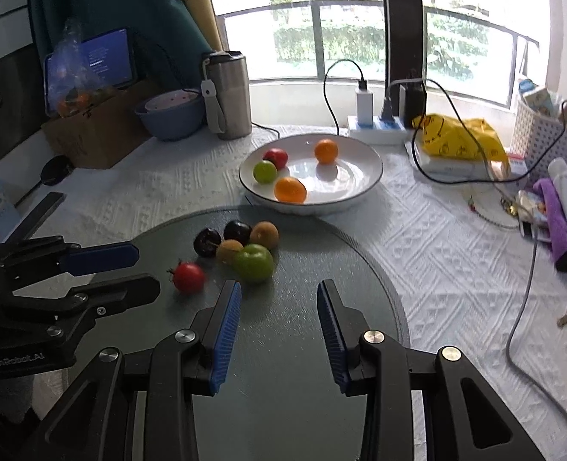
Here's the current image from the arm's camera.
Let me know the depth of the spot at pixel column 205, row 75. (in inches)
Around 15 in.
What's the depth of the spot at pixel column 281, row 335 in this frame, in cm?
Approximately 19 cm.
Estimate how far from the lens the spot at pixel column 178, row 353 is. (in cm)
Close to 7 cm.
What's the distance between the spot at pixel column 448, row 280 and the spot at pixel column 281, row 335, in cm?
About 15 cm.
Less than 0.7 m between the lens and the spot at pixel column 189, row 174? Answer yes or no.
Yes.
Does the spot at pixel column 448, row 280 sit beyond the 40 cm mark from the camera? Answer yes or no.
No.
